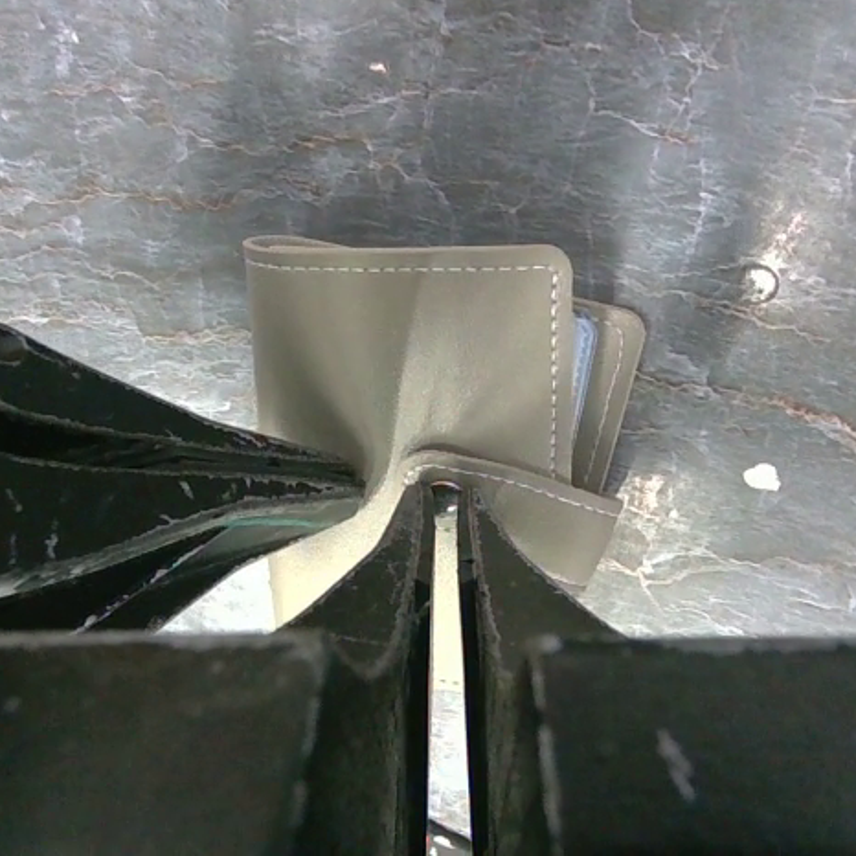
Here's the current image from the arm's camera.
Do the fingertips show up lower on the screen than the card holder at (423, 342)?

yes

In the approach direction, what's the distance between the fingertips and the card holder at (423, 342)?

about 0.022 m

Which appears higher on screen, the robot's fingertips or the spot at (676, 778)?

the robot's fingertips

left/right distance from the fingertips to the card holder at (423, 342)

0.004 m to the left

